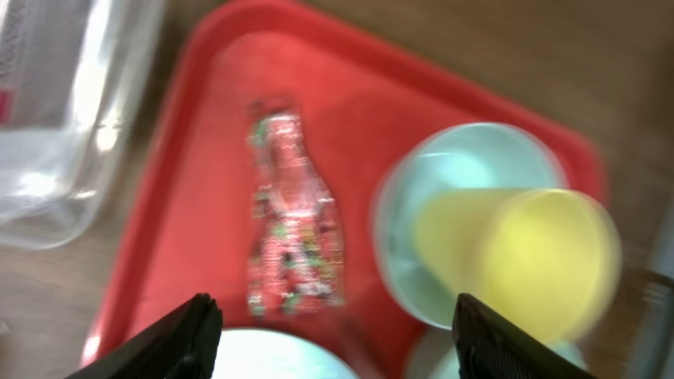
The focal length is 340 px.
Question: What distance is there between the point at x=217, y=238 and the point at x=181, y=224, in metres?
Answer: 0.022m

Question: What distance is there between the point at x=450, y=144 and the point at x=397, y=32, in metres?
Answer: 0.084m

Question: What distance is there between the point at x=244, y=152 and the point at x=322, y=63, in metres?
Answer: 0.073m

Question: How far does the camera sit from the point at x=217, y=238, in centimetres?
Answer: 20.8cm

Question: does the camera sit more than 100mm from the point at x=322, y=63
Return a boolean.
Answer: True

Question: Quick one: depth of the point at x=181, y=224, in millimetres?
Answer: 203mm

